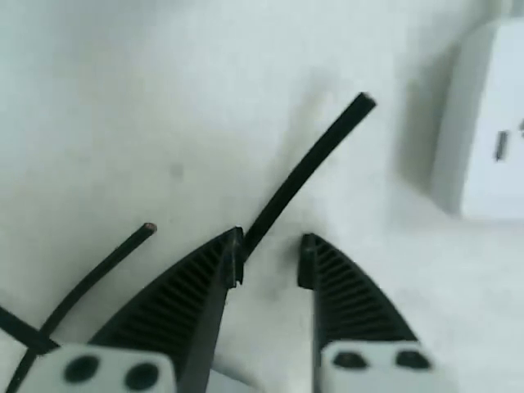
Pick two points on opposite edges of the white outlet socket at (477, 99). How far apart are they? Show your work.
Physical size ≈ 5.4 cm
Edges: (477, 30), (477, 219)
Apparent size = 219 - 30 = 189 px
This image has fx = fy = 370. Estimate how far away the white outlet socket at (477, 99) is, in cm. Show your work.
Distance = focal length × physical size / apparent size = 370 × 5.4 / 189 = 10.6 cm
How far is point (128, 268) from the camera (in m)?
0.15
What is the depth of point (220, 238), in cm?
12.4
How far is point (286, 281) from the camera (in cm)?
14.3
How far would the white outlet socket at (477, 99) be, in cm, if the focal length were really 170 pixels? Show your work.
Distance = focal length × physical size / apparent size = 170 × 5.4 / 189 = 4.9 cm
